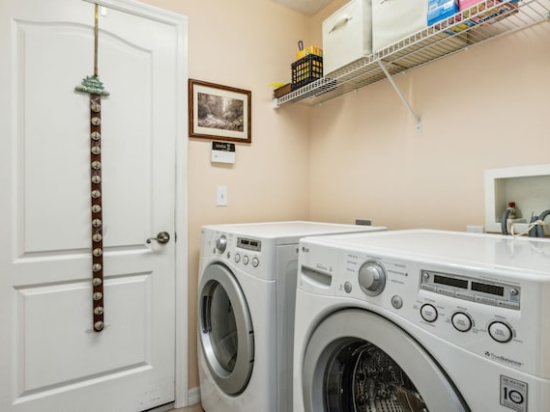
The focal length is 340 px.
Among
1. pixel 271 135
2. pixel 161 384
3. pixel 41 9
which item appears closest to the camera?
pixel 41 9

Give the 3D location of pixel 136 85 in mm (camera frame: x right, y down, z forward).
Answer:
(-705, -616, 1725)

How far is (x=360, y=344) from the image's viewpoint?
2.97 ft

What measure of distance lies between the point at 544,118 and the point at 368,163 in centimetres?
82

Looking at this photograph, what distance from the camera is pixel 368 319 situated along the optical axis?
0.79 meters

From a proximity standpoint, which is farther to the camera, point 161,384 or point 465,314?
point 161,384

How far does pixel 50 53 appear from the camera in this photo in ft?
5.00

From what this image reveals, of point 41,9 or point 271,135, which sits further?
point 271,135

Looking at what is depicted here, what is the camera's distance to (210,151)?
1.95m

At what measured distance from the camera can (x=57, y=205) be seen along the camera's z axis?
5.04 ft

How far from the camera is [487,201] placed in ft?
4.52

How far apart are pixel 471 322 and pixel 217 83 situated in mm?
1786

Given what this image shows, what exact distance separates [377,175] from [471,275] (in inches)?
50.9

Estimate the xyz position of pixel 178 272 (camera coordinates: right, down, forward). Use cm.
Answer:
(-53, 36, 184)

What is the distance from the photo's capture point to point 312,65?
6.09 ft

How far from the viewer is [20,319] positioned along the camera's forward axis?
147 centimetres

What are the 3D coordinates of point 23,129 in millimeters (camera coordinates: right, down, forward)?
(-1098, -334, 1476)

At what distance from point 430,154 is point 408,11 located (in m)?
0.63

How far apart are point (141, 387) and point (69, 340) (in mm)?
443

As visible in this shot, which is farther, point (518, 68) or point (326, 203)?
point (326, 203)

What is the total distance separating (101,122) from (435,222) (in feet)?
5.45

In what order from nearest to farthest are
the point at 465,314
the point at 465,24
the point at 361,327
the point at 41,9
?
the point at 465,314
the point at 361,327
the point at 465,24
the point at 41,9

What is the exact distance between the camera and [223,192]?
199 cm
